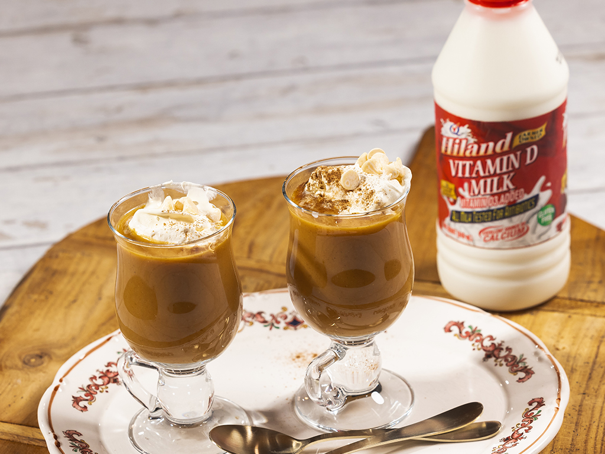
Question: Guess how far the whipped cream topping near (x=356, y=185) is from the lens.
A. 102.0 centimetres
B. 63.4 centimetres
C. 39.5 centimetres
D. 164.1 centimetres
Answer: B

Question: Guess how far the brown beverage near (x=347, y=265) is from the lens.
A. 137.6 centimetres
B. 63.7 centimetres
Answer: B

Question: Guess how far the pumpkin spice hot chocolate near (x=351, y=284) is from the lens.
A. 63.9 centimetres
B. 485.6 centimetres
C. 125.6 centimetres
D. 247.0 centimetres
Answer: A

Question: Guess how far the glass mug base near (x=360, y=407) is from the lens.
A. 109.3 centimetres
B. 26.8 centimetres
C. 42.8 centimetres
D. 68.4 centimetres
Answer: D

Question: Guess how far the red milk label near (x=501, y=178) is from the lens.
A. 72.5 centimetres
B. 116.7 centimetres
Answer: A

